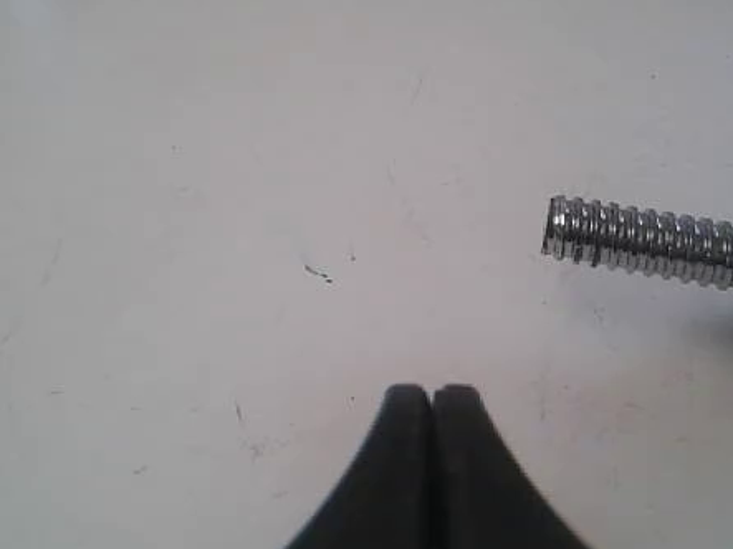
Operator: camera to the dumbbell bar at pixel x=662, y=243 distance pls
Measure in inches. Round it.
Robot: Its depth is about 10 inches.
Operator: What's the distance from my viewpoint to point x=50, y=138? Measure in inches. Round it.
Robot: 14 inches from the camera.
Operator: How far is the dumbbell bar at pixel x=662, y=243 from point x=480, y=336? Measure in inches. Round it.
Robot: 3 inches or so.
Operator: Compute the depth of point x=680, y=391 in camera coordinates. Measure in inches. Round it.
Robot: Somewhere near 11 inches.
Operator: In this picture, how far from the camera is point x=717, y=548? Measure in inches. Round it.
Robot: The depth is 9 inches.
